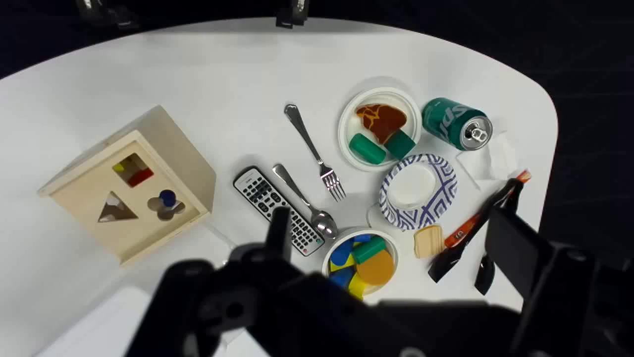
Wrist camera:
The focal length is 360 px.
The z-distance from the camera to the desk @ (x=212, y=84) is 55.0 cm.
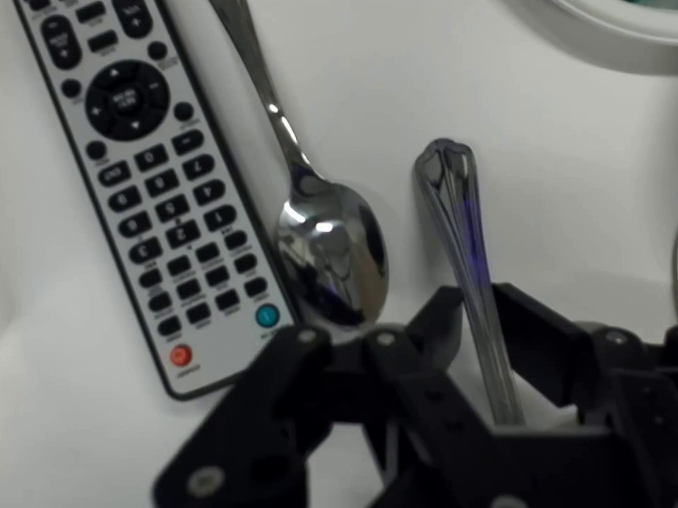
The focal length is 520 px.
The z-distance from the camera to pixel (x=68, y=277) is 20.1 cm.
